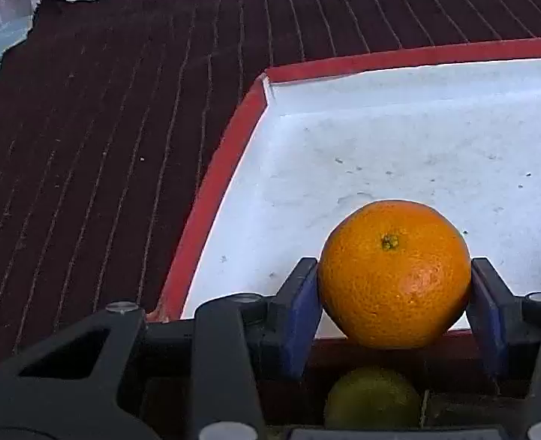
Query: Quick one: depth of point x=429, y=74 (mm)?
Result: 314
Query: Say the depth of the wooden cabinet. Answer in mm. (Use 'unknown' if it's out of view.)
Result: unknown
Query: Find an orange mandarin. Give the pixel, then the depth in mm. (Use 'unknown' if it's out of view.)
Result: x=394, y=273, 127 millimeters
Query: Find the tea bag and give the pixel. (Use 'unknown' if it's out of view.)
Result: unknown
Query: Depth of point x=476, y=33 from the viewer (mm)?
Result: 379
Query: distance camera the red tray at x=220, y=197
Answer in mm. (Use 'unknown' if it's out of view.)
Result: 276
